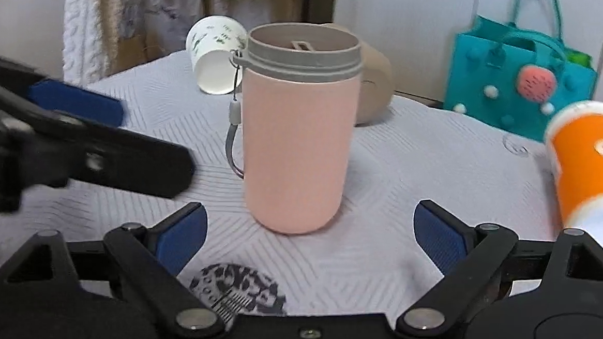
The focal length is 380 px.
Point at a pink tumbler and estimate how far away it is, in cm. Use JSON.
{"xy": [302, 71], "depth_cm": 16.9}
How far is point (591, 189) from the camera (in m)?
0.201
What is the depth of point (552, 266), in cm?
6.5
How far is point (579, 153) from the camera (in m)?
0.236
